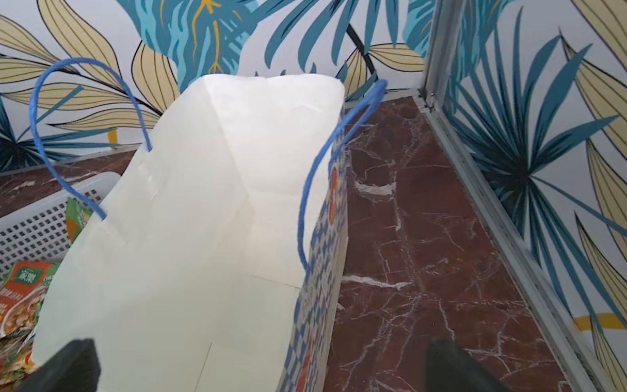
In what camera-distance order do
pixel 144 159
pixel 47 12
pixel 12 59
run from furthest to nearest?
pixel 12 59 → pixel 47 12 → pixel 144 159

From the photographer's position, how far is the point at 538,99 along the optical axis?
48.9cm

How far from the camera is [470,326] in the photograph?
0.486 meters

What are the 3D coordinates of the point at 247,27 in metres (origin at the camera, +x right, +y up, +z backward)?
(-0.118, 0.280, -0.583)

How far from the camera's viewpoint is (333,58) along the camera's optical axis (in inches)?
26.19

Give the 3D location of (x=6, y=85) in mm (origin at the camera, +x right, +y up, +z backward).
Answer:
(-579, 192, -557)

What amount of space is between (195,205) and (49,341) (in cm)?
19.0

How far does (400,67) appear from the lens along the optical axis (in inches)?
28.10

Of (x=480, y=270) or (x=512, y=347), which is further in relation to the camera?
(x=480, y=270)

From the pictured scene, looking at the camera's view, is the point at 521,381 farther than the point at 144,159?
Yes

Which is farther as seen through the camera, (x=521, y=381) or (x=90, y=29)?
(x=90, y=29)

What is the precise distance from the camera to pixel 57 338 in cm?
23.0

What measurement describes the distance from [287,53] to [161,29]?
0.231 metres

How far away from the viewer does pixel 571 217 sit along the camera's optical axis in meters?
0.489

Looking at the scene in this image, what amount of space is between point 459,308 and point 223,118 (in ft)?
1.227

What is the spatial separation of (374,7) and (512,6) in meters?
0.208

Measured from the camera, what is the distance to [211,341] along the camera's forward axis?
1.557ft

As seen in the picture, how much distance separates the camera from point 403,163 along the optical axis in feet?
2.071

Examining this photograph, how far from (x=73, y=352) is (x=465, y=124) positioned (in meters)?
0.715

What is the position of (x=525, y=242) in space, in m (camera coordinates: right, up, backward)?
(0.313, -0.060, -0.597)

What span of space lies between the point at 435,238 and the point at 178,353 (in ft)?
1.248

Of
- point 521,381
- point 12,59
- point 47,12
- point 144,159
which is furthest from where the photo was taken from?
point 12,59

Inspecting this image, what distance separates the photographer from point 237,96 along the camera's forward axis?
0.355m
